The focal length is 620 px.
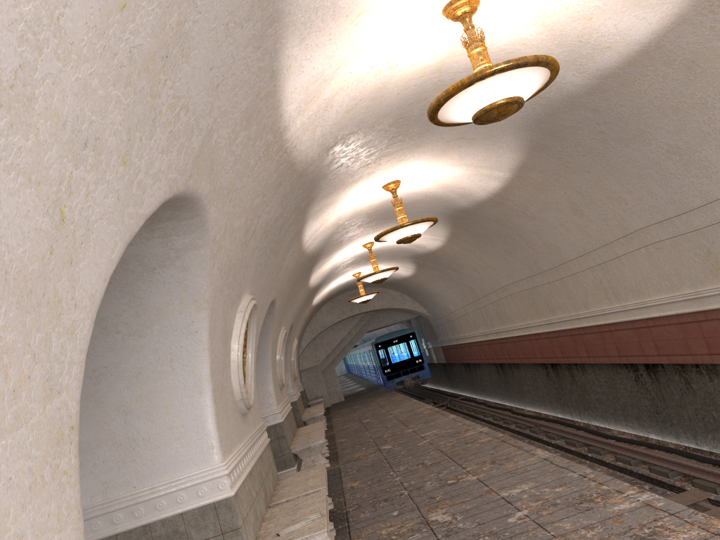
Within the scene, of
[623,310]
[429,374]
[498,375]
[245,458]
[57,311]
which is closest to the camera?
[57,311]

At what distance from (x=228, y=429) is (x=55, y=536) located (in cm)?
352

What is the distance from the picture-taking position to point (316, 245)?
1049cm

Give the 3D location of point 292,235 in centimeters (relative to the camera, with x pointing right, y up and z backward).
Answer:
(-87, 44, -800)

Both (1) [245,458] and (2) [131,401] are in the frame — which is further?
(1) [245,458]

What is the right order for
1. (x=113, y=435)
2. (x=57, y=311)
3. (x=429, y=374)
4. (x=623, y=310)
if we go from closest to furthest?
(x=57, y=311)
(x=113, y=435)
(x=623, y=310)
(x=429, y=374)

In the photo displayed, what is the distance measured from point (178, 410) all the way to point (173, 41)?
3127 mm

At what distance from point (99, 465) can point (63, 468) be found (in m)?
2.99

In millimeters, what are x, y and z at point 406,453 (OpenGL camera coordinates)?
(719, -2870, -9732)

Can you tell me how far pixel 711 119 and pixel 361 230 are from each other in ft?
23.8

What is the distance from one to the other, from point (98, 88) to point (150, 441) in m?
3.41

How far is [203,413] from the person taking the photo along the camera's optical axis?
4803 mm

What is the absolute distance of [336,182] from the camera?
7.75 m

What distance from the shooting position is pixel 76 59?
6.09 feet

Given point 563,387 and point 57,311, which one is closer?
point 57,311

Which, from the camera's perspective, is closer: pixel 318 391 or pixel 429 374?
pixel 318 391

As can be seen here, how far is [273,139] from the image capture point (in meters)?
4.63

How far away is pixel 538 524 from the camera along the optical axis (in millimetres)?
4973

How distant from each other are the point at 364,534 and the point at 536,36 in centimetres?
496

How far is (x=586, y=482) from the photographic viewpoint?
5.65 m

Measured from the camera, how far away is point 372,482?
8406 mm

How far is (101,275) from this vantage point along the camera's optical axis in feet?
7.89

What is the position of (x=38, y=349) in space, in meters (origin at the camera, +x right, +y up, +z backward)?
(-0.98, -0.24, -1.90)
